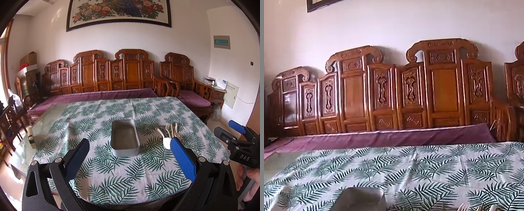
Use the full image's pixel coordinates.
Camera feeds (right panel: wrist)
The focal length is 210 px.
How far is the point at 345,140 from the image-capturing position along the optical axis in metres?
1.482

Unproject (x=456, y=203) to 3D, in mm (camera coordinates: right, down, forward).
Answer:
(160, 248, 490)

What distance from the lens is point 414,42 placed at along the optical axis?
1.592 m

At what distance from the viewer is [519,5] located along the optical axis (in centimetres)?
130.9

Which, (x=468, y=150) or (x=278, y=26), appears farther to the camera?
(x=278, y=26)

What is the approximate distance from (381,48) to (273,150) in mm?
1207

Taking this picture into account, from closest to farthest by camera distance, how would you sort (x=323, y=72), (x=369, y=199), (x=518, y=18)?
1. (x=369, y=199)
2. (x=518, y=18)
3. (x=323, y=72)

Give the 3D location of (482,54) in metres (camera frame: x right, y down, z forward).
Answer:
(0.632, -0.406, 1.464)

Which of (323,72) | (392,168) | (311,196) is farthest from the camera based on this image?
(323,72)

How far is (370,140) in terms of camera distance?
55.49 inches

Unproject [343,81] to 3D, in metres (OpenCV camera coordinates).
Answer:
(-0.420, -0.213, 1.742)

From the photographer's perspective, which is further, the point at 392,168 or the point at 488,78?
the point at 488,78

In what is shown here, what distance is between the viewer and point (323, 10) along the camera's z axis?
1741 millimetres

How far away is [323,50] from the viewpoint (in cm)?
180.5

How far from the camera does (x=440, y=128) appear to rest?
1447 millimetres

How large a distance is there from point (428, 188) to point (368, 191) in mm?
178

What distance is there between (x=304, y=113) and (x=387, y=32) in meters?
1.008

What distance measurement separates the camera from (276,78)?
77.42 inches

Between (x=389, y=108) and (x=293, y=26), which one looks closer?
(x=389, y=108)

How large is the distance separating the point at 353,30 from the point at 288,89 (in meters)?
0.845

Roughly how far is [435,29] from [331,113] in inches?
42.08

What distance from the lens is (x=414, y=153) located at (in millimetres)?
845

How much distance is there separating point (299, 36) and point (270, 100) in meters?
0.708
